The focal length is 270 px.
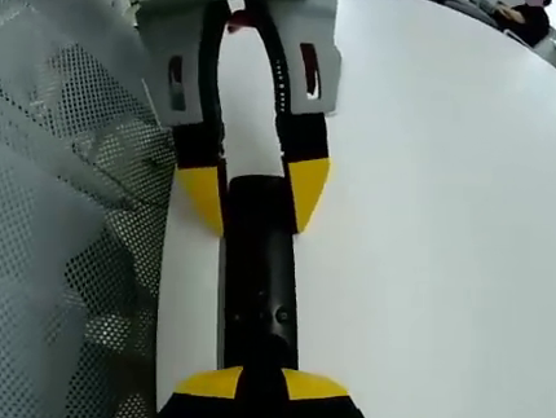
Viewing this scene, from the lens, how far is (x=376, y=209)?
0.579 ft

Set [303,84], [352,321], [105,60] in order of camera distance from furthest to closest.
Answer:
[105,60] → [352,321] → [303,84]

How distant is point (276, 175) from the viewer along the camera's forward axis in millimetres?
189

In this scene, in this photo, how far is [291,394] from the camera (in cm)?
7.7

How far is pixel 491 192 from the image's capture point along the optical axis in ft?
0.610

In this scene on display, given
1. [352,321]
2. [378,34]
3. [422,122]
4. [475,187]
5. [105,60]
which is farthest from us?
[378,34]

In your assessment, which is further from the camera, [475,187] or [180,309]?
[475,187]

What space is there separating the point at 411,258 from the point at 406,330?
4.7cm

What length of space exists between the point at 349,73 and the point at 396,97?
54 millimetres

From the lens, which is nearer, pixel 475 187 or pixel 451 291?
pixel 451 291

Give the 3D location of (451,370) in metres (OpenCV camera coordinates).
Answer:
(0.113, 0.096, 0.123)

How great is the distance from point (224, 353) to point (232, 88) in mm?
223

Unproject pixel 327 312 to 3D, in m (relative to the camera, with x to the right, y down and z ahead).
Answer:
(0.029, 0.058, 0.145)

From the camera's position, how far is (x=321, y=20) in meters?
0.103

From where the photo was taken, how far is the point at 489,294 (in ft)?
0.475

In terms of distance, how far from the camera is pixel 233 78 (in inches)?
9.82

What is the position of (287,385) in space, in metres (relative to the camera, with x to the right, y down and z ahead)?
(0.004, 0.063, 0.084)

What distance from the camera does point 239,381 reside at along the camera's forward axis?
88 millimetres

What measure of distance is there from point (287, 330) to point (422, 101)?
0.821ft

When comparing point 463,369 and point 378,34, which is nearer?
point 463,369

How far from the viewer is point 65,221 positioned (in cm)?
13.4

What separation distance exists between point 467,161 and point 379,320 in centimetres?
16.8

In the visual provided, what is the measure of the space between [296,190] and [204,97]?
67 millimetres
